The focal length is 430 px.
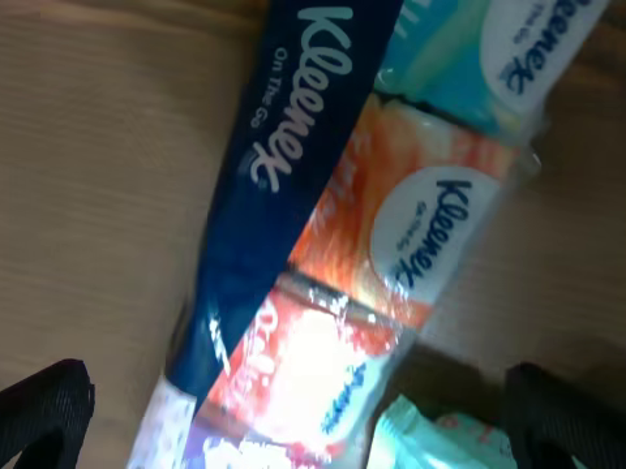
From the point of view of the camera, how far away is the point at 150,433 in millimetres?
141

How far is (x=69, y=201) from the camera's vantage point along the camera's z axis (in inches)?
7.18

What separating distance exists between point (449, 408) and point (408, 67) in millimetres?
152

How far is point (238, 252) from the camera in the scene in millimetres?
116

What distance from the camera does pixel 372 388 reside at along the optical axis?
0.126 m

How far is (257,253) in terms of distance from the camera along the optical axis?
0.376ft

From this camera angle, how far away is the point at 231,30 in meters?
0.153

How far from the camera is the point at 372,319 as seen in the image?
117 millimetres

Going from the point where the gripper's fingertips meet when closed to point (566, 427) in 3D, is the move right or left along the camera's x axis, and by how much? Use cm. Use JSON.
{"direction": "right", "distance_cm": 4.9}

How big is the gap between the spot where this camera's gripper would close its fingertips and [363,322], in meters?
0.031

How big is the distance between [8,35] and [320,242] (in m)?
0.158

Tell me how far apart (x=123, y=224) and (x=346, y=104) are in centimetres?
12.5

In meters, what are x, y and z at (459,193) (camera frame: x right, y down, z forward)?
(0.035, -0.010, 0.104)

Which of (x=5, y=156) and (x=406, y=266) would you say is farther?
(x=5, y=156)

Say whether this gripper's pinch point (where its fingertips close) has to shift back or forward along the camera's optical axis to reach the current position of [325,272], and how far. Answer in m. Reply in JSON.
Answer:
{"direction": "forward", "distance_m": 0.019}

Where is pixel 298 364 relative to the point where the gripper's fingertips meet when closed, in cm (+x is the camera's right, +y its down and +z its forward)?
(0.1, 0.4, 2.7)

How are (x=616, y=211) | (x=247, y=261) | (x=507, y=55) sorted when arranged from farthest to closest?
(x=616, y=211) → (x=247, y=261) → (x=507, y=55)

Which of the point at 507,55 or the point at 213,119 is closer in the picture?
the point at 507,55

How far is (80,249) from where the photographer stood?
7.45 inches

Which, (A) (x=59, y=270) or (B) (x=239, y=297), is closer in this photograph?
(B) (x=239, y=297)

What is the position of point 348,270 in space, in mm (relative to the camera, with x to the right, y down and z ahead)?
(9, 9, 113)

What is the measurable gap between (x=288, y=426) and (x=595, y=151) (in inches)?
5.49

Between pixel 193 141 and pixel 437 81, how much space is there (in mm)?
103

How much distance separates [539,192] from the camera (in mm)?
158

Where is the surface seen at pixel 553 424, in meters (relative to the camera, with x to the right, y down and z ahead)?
(0.043, 0.034, 0.078)

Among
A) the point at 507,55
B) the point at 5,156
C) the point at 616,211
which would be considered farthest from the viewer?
the point at 5,156

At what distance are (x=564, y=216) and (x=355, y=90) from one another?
0.344 feet
